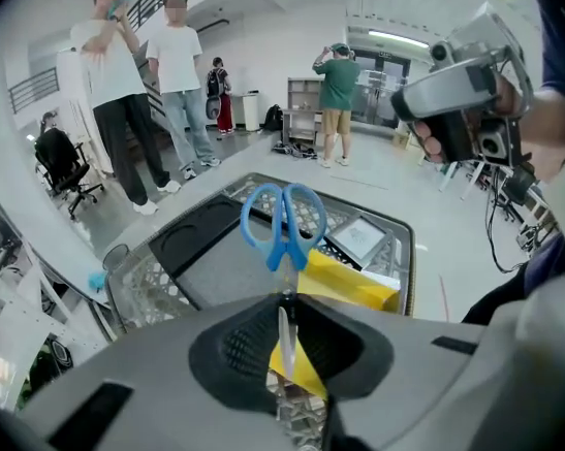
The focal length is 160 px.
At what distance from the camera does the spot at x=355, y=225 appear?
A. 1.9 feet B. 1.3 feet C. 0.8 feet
B
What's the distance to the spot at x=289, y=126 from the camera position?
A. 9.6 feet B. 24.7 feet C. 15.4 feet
A
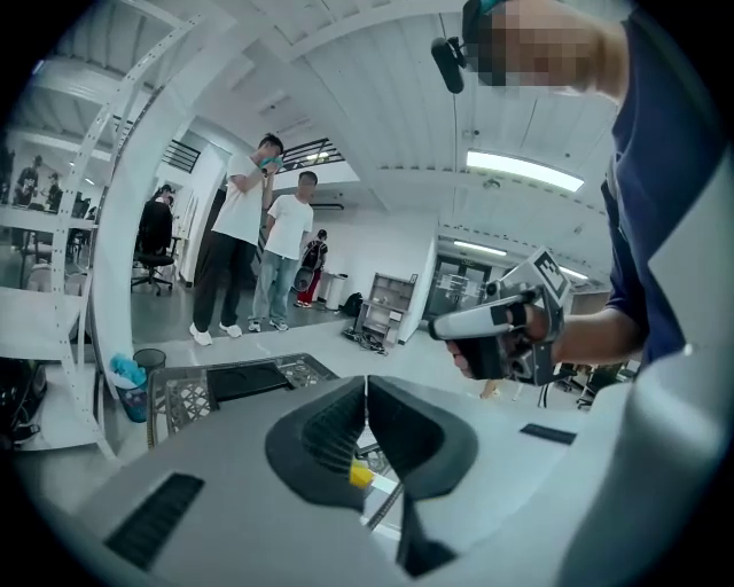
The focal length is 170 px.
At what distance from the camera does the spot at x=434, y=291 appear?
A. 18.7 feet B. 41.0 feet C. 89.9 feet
A
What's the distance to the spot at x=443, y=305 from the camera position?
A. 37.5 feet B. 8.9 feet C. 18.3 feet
C
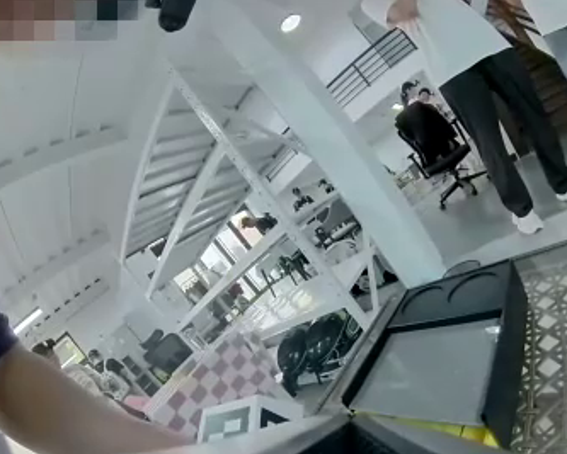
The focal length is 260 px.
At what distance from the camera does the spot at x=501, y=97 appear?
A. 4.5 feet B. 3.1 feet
B
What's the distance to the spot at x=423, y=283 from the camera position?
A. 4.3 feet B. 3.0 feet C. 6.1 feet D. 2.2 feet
A
